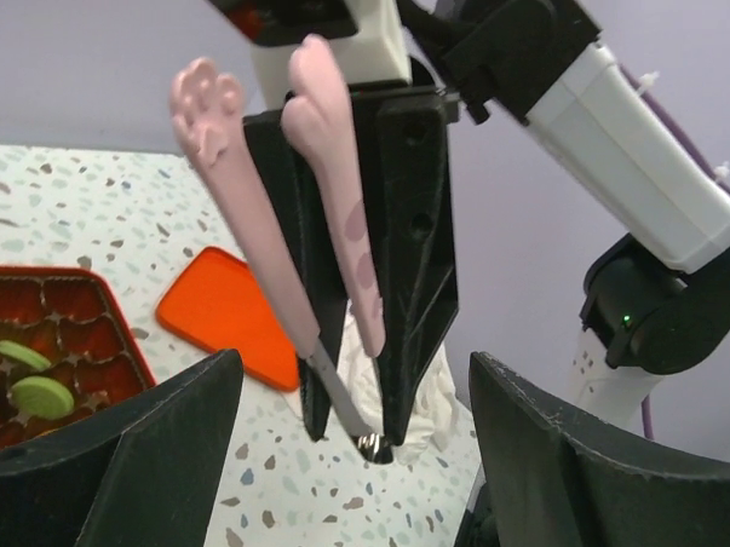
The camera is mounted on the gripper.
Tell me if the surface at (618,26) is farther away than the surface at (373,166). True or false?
true

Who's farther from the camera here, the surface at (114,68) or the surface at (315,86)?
the surface at (114,68)

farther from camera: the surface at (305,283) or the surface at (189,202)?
the surface at (189,202)

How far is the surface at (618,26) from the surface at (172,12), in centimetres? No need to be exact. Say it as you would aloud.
sixty centimetres

